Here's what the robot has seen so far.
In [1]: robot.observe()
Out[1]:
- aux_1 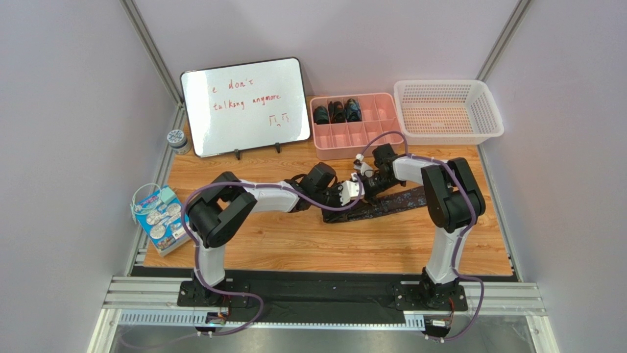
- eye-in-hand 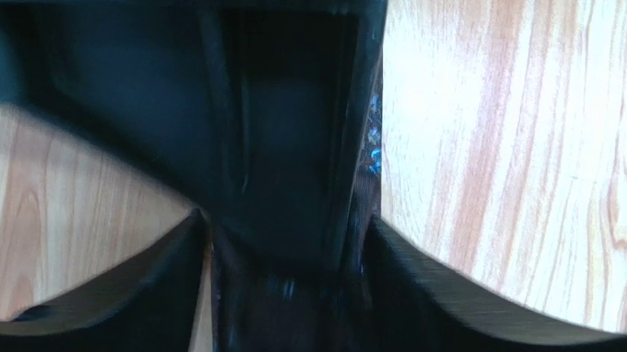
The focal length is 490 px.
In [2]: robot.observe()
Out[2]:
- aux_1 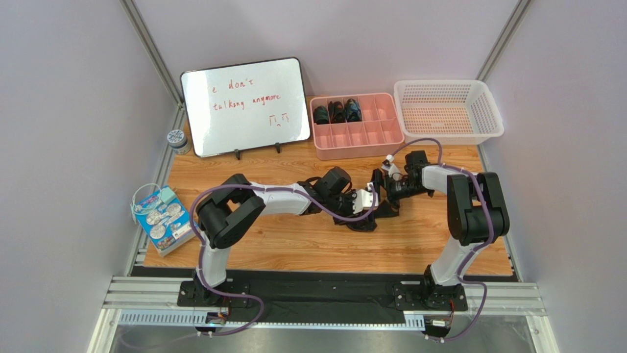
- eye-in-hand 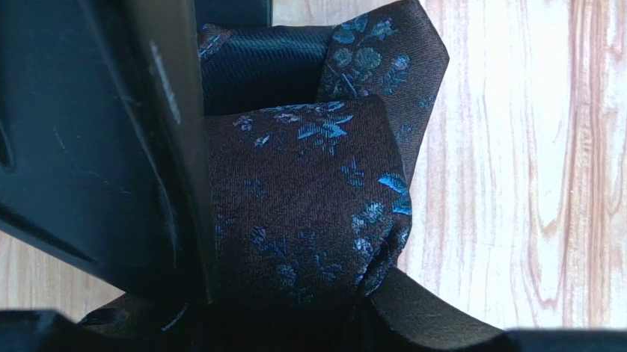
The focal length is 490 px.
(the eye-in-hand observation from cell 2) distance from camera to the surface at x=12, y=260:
154 mm
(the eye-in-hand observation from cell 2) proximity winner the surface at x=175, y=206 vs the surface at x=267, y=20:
the surface at x=175, y=206
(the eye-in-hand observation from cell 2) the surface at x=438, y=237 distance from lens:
161 mm
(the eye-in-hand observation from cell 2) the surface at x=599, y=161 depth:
162 mm
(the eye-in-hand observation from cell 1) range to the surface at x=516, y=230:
161 mm
